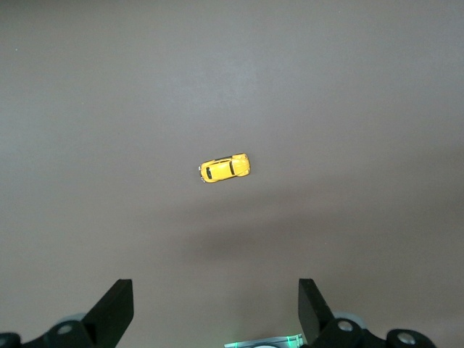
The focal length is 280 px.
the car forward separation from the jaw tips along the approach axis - 17.2 in
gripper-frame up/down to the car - 1.8 in up
